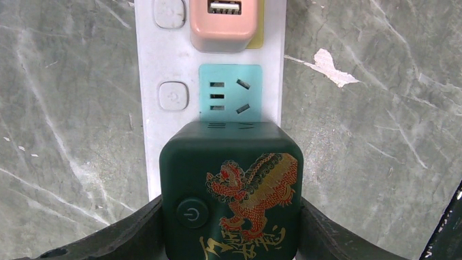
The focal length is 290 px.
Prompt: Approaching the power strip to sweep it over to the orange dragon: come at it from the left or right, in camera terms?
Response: Left.

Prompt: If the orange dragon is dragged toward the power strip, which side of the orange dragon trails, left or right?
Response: Right.

